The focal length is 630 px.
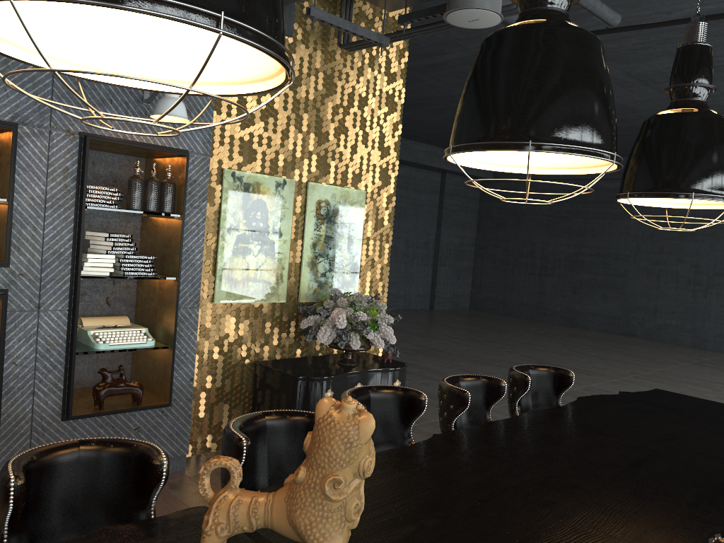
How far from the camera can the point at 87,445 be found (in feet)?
6.90

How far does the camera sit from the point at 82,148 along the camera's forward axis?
3.96 m

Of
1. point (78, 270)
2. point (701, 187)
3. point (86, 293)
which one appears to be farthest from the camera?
point (86, 293)

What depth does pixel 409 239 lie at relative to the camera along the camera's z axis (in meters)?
16.8

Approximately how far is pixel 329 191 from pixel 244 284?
3.93 ft

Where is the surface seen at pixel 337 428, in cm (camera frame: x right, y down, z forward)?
(-6, 41, 160)

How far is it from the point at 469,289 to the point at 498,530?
16.7 m

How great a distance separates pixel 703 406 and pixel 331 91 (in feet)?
12.8

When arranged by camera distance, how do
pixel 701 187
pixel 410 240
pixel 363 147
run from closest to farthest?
1. pixel 701 187
2. pixel 363 147
3. pixel 410 240

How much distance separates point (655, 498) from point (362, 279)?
393cm

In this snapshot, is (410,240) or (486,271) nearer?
(410,240)

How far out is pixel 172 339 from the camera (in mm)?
4473

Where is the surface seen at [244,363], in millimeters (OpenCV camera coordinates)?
(-990, 824, 5275)

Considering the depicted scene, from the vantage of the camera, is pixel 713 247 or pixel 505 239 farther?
pixel 505 239

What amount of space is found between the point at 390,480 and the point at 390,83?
4.57 metres

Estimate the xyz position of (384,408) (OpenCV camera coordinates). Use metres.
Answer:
(0.12, 0.74, 3.22)

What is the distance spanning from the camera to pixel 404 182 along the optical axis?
16.4 m

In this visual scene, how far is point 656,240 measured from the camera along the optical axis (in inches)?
584

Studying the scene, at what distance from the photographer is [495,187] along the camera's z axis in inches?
712

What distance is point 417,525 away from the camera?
2080 mm

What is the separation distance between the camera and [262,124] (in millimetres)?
5195

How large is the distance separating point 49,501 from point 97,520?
0.17 metres

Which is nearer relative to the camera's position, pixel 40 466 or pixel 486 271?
pixel 40 466
